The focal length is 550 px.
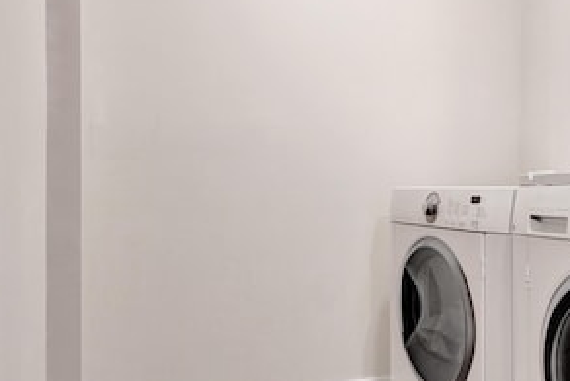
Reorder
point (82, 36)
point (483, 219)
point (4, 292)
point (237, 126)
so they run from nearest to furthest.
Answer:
point (4, 292) → point (483, 219) → point (82, 36) → point (237, 126)

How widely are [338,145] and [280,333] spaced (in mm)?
700

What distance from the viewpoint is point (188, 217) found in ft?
6.32

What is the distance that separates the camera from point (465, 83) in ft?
7.11

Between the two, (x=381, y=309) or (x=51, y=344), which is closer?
(x=51, y=344)

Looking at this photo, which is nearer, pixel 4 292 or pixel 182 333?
pixel 4 292

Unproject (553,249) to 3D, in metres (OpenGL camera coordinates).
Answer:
(0.57, -0.13, -1.08)

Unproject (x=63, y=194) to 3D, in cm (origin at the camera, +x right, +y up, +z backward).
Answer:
(-53, -1, -153)

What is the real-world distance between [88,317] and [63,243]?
0.37 metres

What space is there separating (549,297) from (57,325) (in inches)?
47.5

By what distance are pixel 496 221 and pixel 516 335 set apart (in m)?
0.27

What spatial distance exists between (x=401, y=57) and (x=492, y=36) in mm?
466

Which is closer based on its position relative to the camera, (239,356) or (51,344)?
(51,344)

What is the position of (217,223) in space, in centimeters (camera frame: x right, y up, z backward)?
(-21, -11, -195)

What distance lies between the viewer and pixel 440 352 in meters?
1.54

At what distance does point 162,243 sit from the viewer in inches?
75.0

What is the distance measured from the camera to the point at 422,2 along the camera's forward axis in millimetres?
2111

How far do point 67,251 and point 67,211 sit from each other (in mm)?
100

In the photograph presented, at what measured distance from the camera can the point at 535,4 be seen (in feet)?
7.03

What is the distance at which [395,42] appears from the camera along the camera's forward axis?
2.08 metres

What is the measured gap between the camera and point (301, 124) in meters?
2.00

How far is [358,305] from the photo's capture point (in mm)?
2049

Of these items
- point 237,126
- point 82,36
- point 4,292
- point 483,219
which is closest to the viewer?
point 4,292
